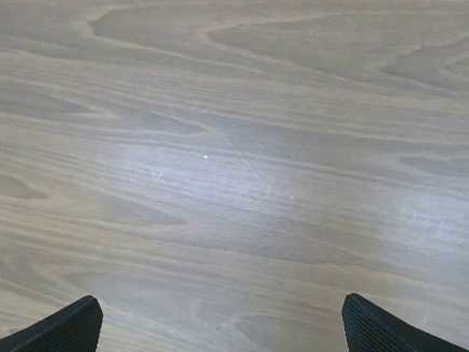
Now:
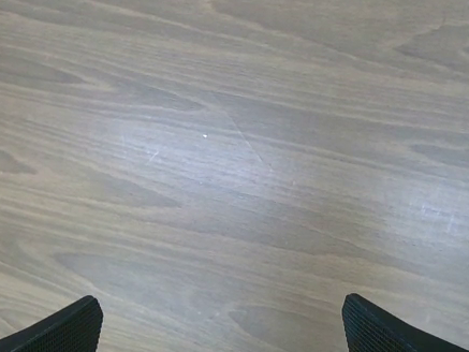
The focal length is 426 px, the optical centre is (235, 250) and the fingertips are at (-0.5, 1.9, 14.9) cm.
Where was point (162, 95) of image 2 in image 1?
[164, 120]
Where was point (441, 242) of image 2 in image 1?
[433, 247]
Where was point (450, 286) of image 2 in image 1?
[444, 288]
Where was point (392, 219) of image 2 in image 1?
[385, 227]
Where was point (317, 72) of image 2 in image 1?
[308, 93]
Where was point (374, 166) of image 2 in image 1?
[366, 179]
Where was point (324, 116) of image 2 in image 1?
[317, 134]
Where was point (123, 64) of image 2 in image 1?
[127, 93]
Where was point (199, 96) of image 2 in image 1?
[198, 119]
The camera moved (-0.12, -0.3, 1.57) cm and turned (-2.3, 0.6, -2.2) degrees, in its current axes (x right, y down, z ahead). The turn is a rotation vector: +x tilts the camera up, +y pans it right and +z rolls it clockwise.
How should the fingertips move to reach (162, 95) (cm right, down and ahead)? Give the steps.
In image 1: (164, 120)
Lens distortion: small
Corrected for the turn = (164, 120) rotated by (2.3, -0.6, 2.2) degrees = (164, 98)
Parallax in y = 98 - 95 = 3 px, too small to triangulate
Estimated depth: about 31.1 cm
Right of the camera = (x - centre x) * depth / focal length = (162 - 235) * 31.1 / 426 = -5.3 cm
Down from the camera = (y - centre y) * depth / focal length = (95 - 250) * 31.1 / 426 = -11.3 cm
From the fingertips = (right, down, depth) - fingertips = (-5.3, -11.3, 31.1) - (-0.5, 1.9, 14.9) = (-4.8, -13.2, 16.2) cm
Between the fingers? no
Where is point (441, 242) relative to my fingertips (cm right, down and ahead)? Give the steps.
In image 1: (433, 247)
Lens distortion: small
Corrected for the turn = (433, 247) rotated by (2.3, -0.6, 2.2) degrees = (428, 237)
Parallax in x = 428 - 441 = -13 px
Pixels from centre = 428 - 235 = 193 px
Depth = (focal length * move right - pixels from centre * move ahead) / parallax = (426 * (-0.12) - 193 * 1.57) / (-13) = (-51.12 - 303.01) / (-13) = -354.13 / (-13) = 27.2 cm
Right of the camera = (x - centre x) * depth / focal length = (441 - 235) * 27.2 / 426 = 13.2 cm
Down from the camera = (y - centre y) * depth / focal length = (242 - 250) * 27.2 / 426 = -0.5 cm
From the fingertips = (right, down, depth) - fingertips = (13.2, -0.5, 27.2) - (-0.5, 1.9, 14.9) = (13.7, -2.4, 12.3) cm
Between the fingers? no
